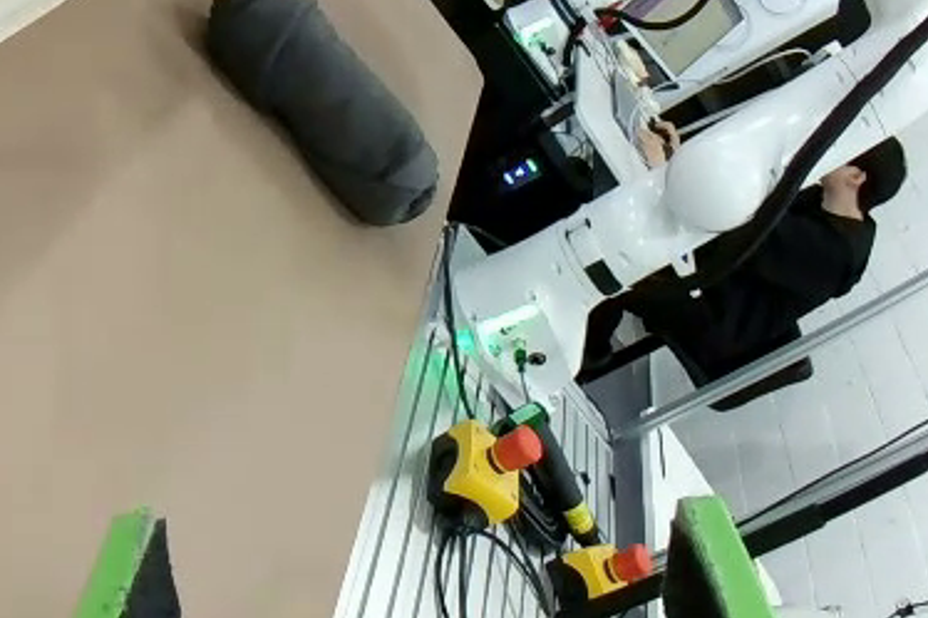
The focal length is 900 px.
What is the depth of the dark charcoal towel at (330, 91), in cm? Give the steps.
True size ≈ 6.9 cm
Edges: (289, 131), (361, 63)
Apparent size = √((361 − 289)² + (131 − 63)²) = 99 px
Distance = focal length × true size ÷ apparent size = 900 × 6.9 ÷ 99 = 62.7 cm
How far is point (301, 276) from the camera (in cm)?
56.9
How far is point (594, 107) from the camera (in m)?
2.274
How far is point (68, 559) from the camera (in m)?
0.330
